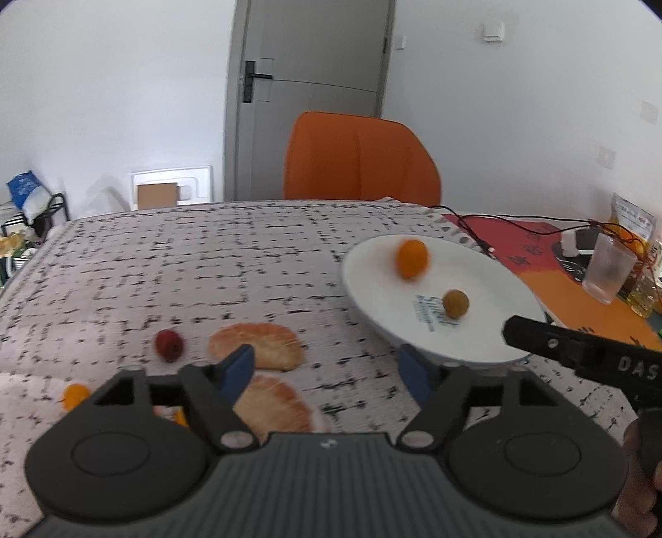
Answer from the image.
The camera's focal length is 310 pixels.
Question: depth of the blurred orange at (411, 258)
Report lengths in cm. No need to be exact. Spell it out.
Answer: thirty-two centimetres

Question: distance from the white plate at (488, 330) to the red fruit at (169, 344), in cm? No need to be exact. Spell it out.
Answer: twenty-eight centimetres

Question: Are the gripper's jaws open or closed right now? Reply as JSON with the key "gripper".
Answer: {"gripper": "open"}

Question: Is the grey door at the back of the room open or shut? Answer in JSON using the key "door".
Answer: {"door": "shut"}

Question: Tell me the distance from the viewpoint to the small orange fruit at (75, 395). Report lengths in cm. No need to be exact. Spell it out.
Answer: fourteen centimetres

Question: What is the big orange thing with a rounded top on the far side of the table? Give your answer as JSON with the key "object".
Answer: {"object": "chair"}

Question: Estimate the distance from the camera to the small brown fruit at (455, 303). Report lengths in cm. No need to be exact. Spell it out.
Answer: twenty-seven centimetres

